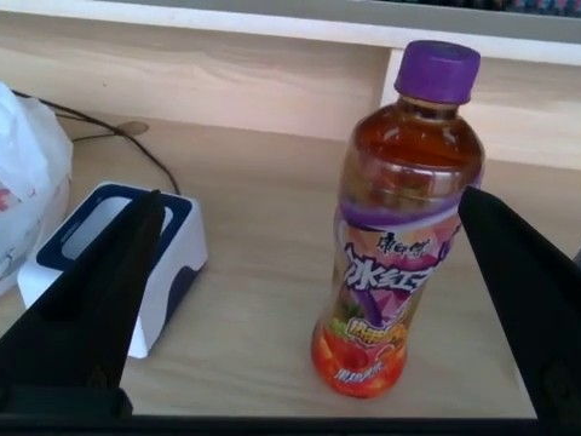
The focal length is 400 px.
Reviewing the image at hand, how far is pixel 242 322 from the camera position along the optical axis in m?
0.322

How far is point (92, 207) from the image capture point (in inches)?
12.70

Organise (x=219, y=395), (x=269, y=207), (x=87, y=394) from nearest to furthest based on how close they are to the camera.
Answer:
1. (x=87, y=394)
2. (x=219, y=395)
3. (x=269, y=207)

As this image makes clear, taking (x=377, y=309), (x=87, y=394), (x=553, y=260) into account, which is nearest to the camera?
(x=87, y=394)

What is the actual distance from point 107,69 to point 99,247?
1.910ft

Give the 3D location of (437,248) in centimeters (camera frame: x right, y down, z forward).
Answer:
(6.9, 1.4, 18.5)

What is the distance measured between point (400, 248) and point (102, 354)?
0.134 m

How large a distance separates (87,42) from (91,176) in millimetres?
215

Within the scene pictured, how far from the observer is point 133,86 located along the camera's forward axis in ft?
1.925

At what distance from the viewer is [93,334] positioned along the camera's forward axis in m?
0.077

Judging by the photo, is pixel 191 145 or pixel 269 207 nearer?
pixel 269 207

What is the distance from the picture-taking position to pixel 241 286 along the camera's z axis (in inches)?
13.90

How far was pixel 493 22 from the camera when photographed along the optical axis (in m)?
0.427

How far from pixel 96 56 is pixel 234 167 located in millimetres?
276

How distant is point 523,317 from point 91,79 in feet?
2.144

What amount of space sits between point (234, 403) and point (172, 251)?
11.6 cm

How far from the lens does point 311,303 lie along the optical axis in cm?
34.1

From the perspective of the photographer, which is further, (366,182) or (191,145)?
(191,145)

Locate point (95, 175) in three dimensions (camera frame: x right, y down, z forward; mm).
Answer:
(-241, -53, 486)

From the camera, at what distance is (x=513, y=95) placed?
1.633 feet

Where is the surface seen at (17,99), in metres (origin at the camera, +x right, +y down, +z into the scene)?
(-0.288, -0.125, 0.413)

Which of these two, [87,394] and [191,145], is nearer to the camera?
[87,394]

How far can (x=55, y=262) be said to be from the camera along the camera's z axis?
28.3cm
